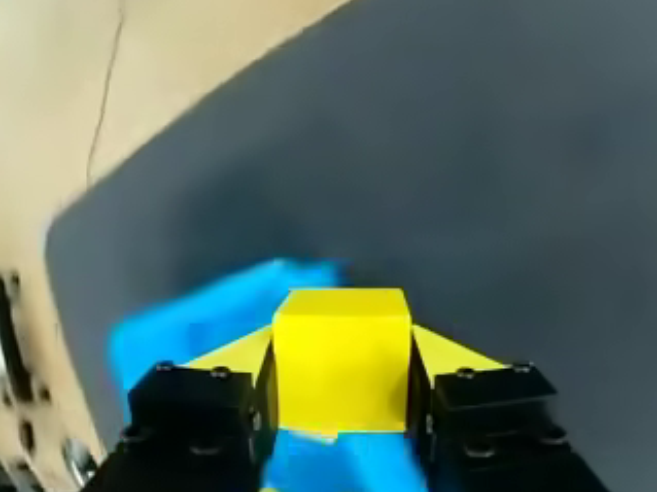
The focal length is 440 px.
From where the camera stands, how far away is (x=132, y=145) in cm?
135.7

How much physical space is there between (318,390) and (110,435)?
408 millimetres

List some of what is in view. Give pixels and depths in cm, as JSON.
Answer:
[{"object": "yellow cube", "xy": [342, 355], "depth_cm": 10.9}]

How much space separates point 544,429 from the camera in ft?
0.24

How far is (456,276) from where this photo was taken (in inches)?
10.38

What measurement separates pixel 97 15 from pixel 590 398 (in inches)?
77.82

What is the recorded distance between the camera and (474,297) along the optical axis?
260 millimetres

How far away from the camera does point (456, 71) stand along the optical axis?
10.17 inches

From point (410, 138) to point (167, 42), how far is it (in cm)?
134.2

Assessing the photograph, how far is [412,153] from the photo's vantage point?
271mm

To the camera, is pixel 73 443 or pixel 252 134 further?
pixel 73 443

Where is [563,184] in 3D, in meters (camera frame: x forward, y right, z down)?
(0.236, 0.144, -0.033)

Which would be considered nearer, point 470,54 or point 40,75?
point 470,54

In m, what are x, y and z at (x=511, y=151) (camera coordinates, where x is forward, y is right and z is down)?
(0.248, 0.114, -0.056)

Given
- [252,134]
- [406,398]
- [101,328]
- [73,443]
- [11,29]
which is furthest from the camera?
[11,29]

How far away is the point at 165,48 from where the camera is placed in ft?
4.26

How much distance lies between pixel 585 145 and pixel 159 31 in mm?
1488

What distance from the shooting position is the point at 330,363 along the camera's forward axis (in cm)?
11.0
